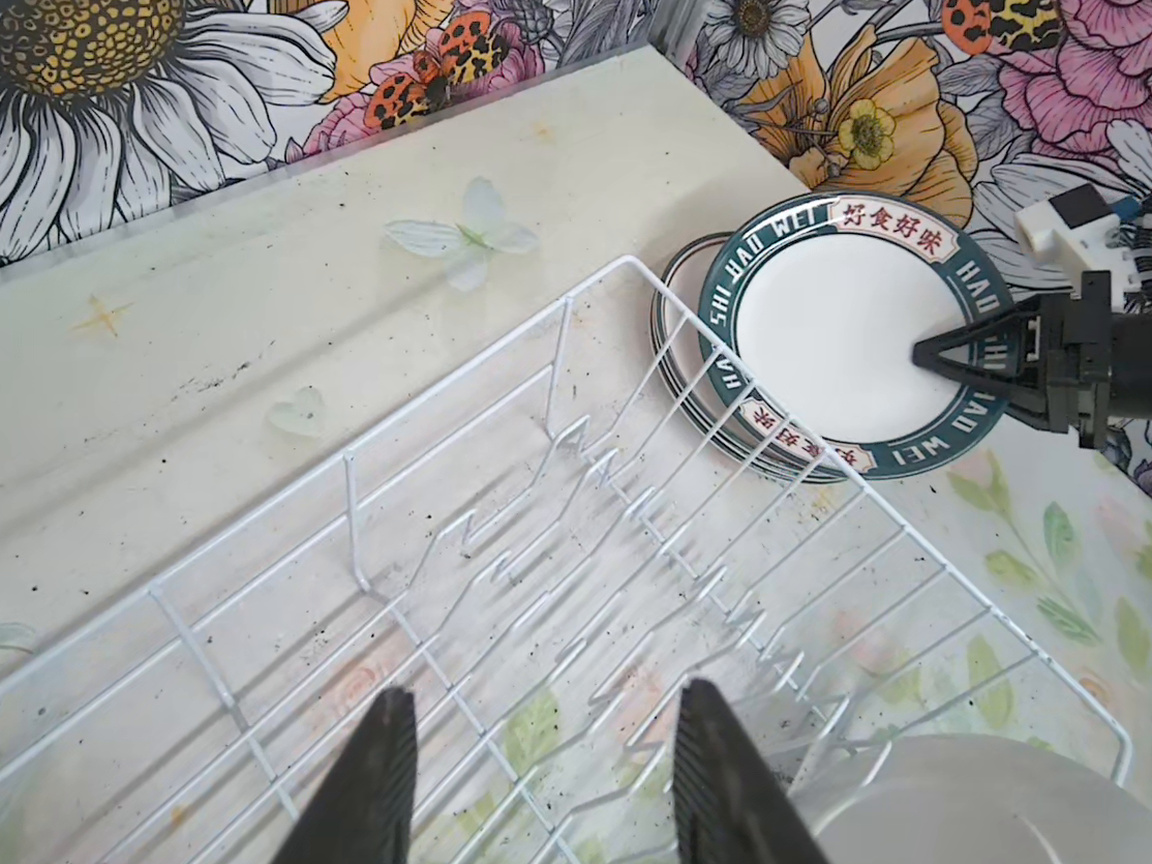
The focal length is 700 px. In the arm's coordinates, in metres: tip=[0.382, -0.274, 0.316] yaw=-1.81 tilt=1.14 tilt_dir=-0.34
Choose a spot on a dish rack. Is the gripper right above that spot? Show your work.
Dish rack: at (528, 557)
Spot straight below the gripper: (401, 862)
Error right in the image: about 0.059 m
Error up in the image: about 0.140 m
Image right, in the arm's axes = (cos(yaw), sin(yaw)) = (cos(-1.81), sin(-1.81)) = (-0.237, -0.972)
Image up, in the arm's axes = (-sin(yaw), cos(yaw)) = (0.972, -0.237)
Move = error right * image right + error up * image up = 0.059 * (-0.237, -0.972) + 0.140 * (0.972, -0.237) = (0.122, -0.091) m
Target = tip + move = (0.382, -0.274) + (0.122, -0.091) = (0.504, -0.365) m
Distance to move = sqrt(0.122^2 + (-0.091)^2) = 0.152 m
Lined up (within 0.02 m)? 0.152 >= 0.02, so no
